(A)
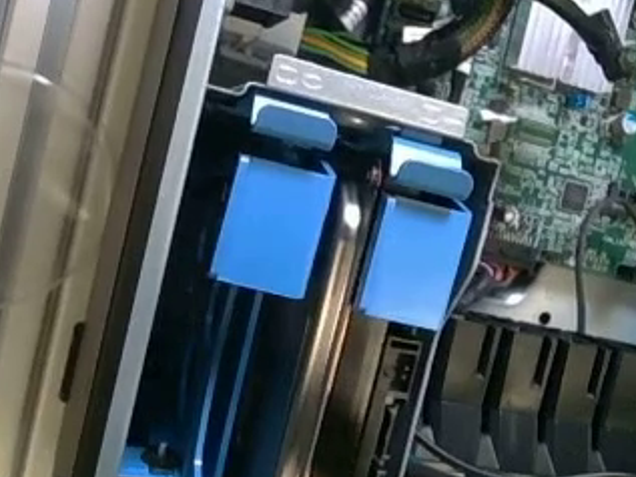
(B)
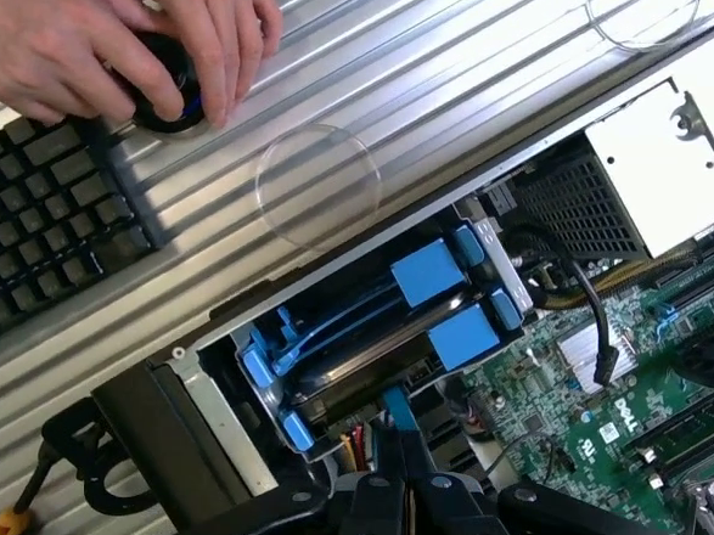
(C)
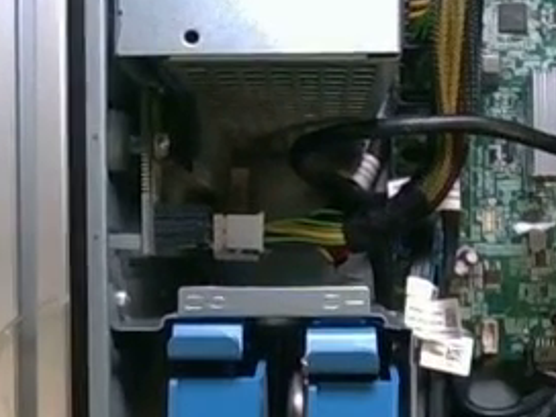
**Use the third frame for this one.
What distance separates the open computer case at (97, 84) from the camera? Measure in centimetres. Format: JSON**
{"result_cm": 17.7}

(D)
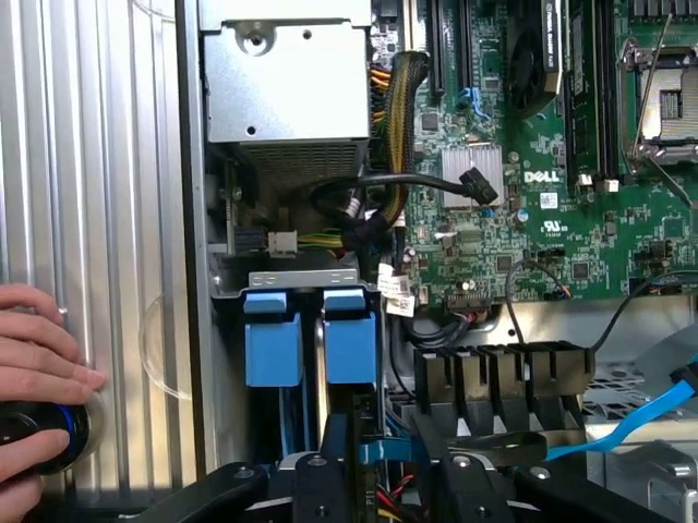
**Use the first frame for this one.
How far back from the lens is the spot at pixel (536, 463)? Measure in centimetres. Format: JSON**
{"result_cm": 25.1}

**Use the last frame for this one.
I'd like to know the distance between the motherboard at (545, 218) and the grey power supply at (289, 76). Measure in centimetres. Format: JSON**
{"result_cm": 23.3}

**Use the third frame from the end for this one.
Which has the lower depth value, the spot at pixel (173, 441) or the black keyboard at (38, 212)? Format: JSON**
{"result": "spot at pixel (173, 441)"}

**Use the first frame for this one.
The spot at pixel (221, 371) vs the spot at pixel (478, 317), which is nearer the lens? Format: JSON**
{"result": "spot at pixel (221, 371)"}

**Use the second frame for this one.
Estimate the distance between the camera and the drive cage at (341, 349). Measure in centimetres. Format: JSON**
{"result_cm": 23.3}

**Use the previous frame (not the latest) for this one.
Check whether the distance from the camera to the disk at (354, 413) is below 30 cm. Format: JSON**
{"result": true}

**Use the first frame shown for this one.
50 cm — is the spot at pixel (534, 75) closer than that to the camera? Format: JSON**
{"result": true}

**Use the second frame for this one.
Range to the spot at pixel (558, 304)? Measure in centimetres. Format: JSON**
{"result_cm": 27.2}

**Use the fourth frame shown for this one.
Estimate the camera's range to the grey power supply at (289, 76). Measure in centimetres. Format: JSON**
{"result_cm": 16.5}

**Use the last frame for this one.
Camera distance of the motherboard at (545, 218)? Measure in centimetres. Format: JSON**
{"result_cm": 31.9}

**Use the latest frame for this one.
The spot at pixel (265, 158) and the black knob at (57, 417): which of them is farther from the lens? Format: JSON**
{"result": "black knob at (57, 417)"}

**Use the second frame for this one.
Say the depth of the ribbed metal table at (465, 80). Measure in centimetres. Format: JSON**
{"result_cm": 36.5}

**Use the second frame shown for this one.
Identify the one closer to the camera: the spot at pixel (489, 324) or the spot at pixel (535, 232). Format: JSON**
{"result": "spot at pixel (489, 324)"}

